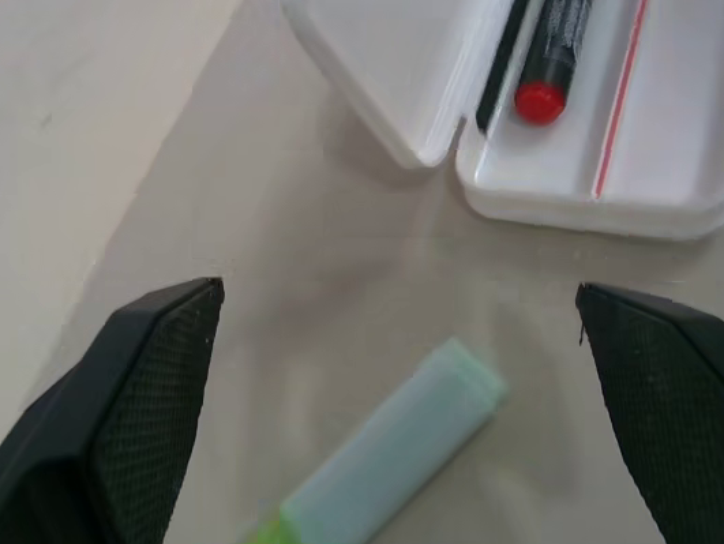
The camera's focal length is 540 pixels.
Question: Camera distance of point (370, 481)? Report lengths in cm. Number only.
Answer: 16.4

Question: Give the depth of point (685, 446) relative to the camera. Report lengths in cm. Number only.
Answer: 7.0

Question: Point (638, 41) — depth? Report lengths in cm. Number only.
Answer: 19.3

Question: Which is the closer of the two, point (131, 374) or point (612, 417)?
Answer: point (131, 374)

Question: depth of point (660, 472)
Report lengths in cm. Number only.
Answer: 7.6

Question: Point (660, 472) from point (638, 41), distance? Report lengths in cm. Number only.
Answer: 17.4

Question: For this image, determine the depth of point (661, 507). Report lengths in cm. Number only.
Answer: 7.5

